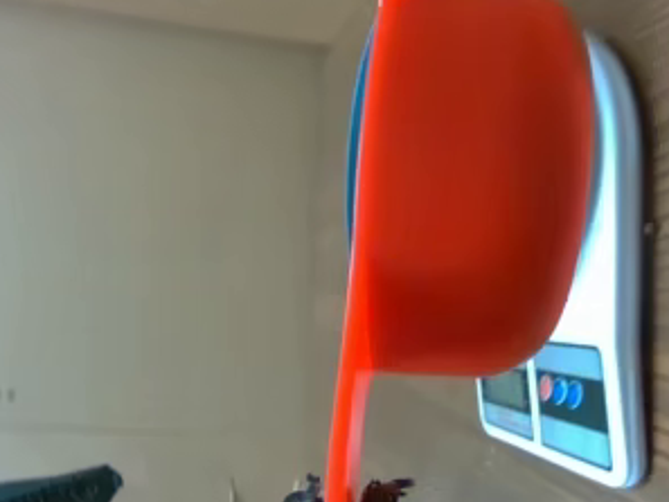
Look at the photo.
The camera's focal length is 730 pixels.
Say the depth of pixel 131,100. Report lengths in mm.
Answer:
1112 millimetres.
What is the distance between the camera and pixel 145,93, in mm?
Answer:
1113 millimetres.
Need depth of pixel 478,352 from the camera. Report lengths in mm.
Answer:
97 millimetres.
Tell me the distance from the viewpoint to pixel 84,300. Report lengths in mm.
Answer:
1121 millimetres.
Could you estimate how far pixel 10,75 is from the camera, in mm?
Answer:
1089 millimetres.
